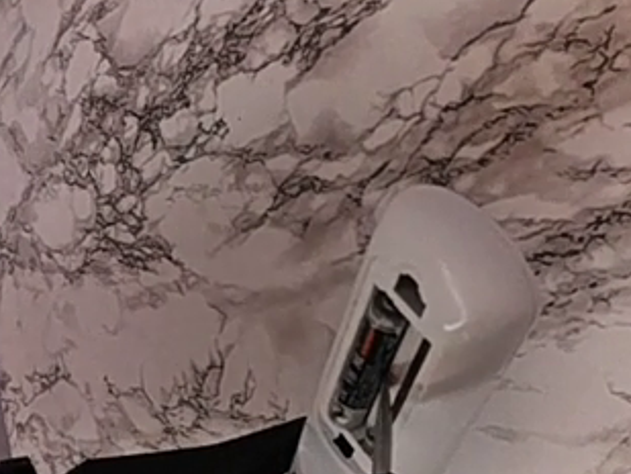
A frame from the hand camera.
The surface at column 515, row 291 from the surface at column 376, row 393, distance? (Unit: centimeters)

4.4

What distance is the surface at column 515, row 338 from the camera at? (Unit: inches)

5.9

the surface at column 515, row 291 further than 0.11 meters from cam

Yes.

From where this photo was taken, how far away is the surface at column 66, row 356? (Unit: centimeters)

54.5

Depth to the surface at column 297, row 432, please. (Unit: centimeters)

22.1

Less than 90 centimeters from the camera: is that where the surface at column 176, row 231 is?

Yes.

